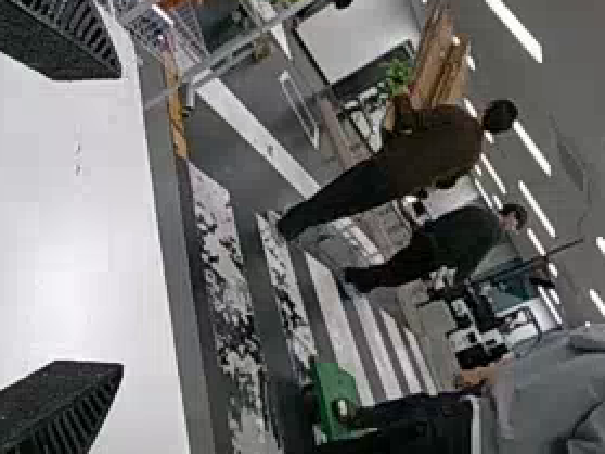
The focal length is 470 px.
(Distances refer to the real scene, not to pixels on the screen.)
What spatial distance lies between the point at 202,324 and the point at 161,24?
4.118 ft

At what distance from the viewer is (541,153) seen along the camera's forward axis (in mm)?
6027

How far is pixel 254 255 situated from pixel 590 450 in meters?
2.029

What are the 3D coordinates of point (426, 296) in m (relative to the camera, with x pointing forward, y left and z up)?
(6.516, -1.697, -0.953)

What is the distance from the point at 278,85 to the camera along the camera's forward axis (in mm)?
5868

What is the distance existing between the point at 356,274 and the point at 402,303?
202.8 cm

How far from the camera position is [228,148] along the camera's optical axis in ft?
10.846

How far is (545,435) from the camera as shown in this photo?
1.267 meters

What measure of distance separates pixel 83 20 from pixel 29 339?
0.364 meters

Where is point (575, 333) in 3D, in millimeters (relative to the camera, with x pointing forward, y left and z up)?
(1421, -820, -319)

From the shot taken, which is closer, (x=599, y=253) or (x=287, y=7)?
(x=287, y=7)

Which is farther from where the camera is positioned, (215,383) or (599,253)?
(599,253)

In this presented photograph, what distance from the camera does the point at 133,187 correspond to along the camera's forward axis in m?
0.673

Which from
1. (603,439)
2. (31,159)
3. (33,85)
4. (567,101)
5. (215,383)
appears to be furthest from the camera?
(567,101)

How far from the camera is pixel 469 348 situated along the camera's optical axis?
860.3 cm

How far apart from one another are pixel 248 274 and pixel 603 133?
11.749 feet

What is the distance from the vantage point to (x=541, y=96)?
5182 mm

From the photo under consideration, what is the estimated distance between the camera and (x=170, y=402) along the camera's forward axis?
538 mm

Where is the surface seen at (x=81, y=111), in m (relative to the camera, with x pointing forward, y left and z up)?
(0.645, 0.307, 0.160)

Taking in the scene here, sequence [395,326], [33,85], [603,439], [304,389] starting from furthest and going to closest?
[395,326] > [304,389] > [603,439] > [33,85]

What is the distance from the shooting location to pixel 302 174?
4.909 metres

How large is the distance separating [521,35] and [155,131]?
4.026 meters

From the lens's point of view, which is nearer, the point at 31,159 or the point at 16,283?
the point at 16,283
